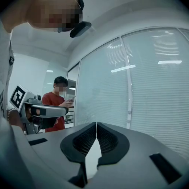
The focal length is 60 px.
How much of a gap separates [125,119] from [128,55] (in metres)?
0.786

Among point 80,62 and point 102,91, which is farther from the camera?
point 80,62

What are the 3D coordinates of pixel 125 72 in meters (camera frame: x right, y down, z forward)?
(0.367, -0.268, 0.586)

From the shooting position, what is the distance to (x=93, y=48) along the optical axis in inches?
39.77

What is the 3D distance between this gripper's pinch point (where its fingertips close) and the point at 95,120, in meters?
0.779

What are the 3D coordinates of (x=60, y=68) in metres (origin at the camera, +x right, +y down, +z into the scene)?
(-1.312, -1.015, 1.857)

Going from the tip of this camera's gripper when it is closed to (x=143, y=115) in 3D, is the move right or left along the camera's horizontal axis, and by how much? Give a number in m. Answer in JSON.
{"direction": "right", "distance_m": 0.466}

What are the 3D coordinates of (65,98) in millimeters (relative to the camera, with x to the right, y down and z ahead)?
(-1125, 136, 2003)

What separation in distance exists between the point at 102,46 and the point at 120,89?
3.144 feet

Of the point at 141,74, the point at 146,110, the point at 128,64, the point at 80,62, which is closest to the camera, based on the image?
the point at 146,110

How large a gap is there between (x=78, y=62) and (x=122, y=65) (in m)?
1.321

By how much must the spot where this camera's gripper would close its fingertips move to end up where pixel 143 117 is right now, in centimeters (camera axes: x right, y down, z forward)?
(46.9, 17.0, 29.2)

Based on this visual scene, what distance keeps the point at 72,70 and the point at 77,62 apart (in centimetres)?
52.1

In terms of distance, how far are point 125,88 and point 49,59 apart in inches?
102.22

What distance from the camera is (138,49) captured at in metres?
0.467

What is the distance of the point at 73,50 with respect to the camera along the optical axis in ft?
6.676

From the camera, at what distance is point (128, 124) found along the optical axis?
481mm

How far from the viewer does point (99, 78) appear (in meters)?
0.848

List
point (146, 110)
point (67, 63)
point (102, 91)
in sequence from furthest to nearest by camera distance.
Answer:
point (67, 63) > point (102, 91) > point (146, 110)

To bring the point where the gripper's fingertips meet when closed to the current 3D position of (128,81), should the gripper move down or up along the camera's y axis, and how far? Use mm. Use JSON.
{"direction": "up", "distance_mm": 192}

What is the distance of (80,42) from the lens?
163.9 cm

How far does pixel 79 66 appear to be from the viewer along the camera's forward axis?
1.336m

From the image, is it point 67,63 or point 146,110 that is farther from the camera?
point 67,63

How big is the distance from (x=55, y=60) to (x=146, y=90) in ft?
9.001

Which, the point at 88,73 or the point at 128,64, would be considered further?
the point at 88,73

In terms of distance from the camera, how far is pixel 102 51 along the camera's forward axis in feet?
2.908

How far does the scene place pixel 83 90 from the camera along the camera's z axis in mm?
1085
